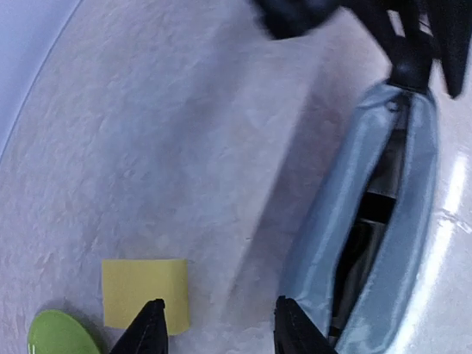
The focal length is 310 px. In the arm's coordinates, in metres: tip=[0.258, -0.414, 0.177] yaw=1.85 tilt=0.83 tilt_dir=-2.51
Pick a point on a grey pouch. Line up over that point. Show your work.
Grey pouch: pixel (392, 133)
Where the gripper would land: (289, 276)
Error right in the image ≈ 0.083 m
Error up in the image ≈ 0.084 m
Image right, in the arm's axes = (cos(yaw), sin(yaw)) = (cos(1.85), sin(1.85)) = (-0.276, 0.961)
Image up, in the arm's axes = (-sin(yaw), cos(yaw)) = (-0.961, -0.276)
Move = error right × image right + error up × image up = 0.083 × (-0.276, 0.961) + 0.084 × (-0.961, -0.276) = (-0.104, 0.057) m
Target = tip + move = (0.258, -0.414) + (-0.104, 0.057) = (0.154, -0.357) m
Length of the move = √((-0.104)² + 0.057²) = 0.119 m
Lined up to begin with (within 0.02 m)? 0.119 ≥ 0.02, so no
